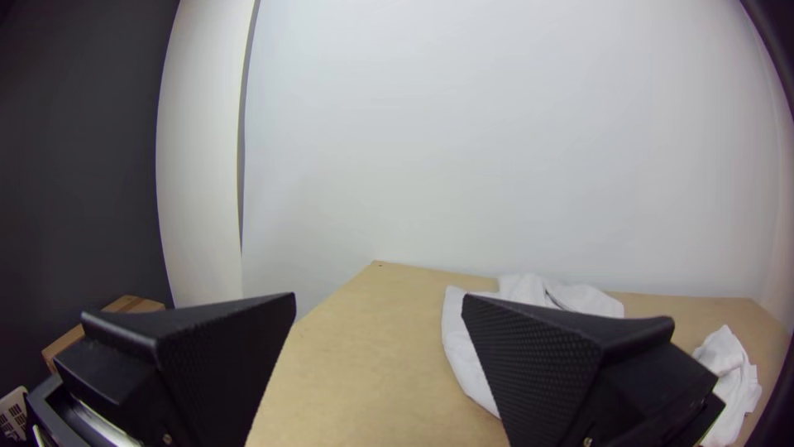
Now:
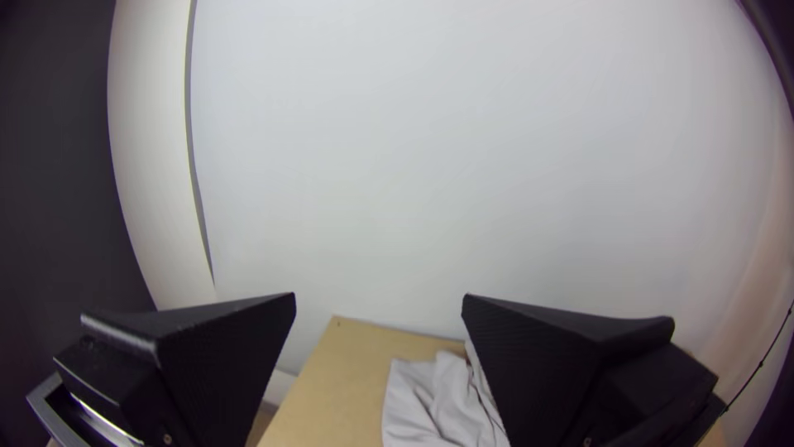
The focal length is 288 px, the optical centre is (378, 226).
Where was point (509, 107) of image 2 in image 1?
[524, 28]
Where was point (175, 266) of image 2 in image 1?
[201, 236]
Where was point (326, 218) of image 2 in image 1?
[372, 136]
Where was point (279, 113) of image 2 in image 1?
[333, 51]
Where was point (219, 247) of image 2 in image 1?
[254, 194]
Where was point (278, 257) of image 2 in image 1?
[317, 192]
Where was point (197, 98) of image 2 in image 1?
[255, 52]
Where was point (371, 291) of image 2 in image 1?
[418, 219]
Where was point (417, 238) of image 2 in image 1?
[463, 147]
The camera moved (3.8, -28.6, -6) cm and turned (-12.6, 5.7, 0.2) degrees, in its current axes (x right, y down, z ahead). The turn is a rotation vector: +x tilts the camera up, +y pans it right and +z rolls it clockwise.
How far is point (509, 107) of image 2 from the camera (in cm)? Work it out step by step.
Match in image 1: (524, 28)
Lens distortion: too large to triangulate
Estimated depth ≈ 40.5 cm
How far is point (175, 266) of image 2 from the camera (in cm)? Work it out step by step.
Match in image 1: (201, 236)
Lens distortion: too large to triangulate
Estimated depth ≈ 82.8 cm
